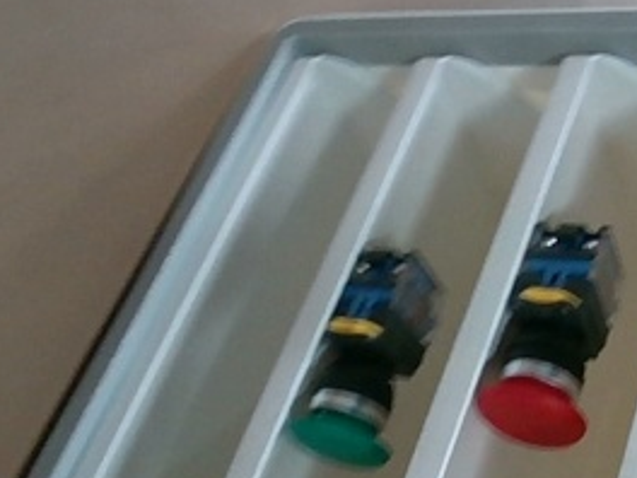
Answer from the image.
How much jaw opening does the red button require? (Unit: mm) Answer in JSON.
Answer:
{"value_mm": 35}
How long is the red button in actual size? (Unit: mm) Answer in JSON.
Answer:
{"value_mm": 81}
